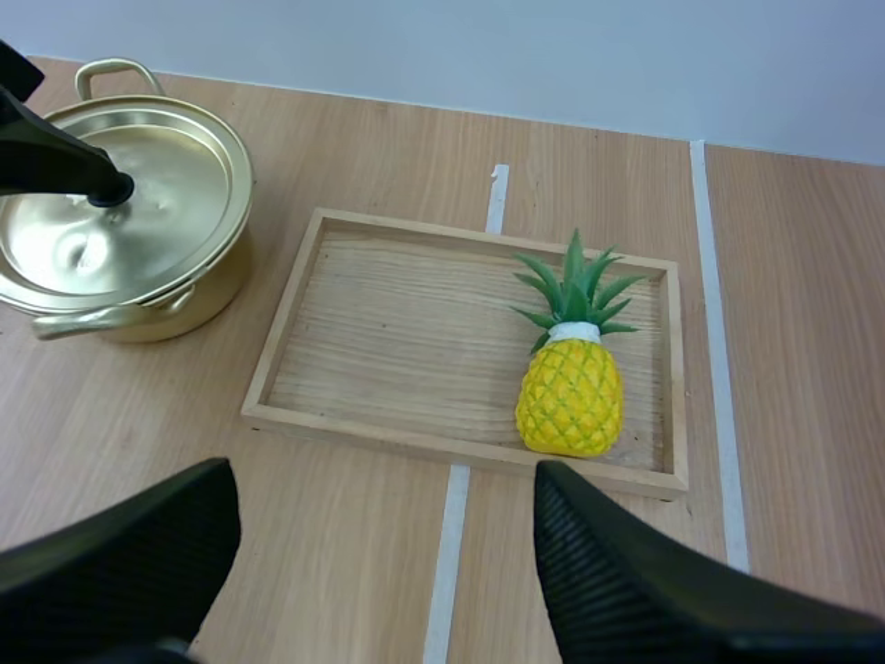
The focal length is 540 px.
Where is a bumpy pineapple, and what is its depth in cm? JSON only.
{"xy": [570, 408], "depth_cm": 27.6}
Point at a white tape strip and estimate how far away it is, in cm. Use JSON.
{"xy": [729, 466], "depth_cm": 32.9}
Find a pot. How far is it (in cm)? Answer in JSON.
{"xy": [136, 263], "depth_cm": 30.2}
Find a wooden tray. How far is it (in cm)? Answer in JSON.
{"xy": [397, 346], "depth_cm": 35.2}
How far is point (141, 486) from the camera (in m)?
0.314
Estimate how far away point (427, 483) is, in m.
0.319
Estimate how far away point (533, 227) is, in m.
0.411
